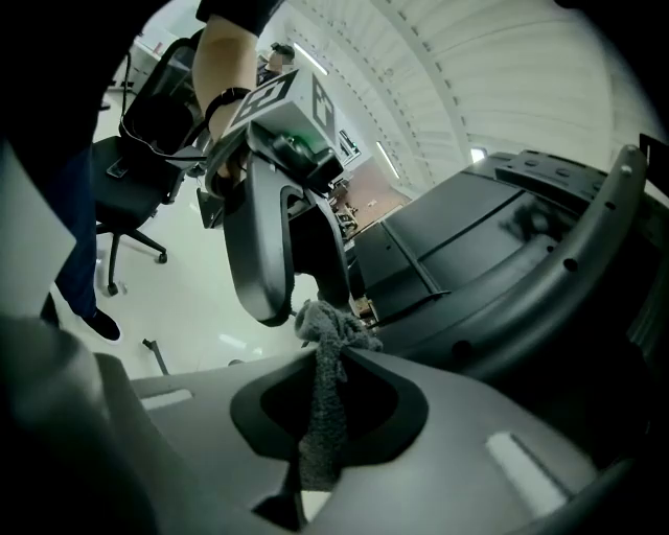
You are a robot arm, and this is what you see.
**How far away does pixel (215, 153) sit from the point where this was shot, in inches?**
The camera is 3.3 in from pixel (215, 153).

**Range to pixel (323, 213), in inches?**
Roughly 5.6 in.

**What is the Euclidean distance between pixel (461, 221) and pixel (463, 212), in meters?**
Estimated: 0.032 m.

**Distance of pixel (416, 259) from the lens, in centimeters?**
Approximately 30.9 cm.

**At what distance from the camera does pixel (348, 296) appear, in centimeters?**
Estimated at 13.9 cm.

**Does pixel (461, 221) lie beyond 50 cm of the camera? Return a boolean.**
False

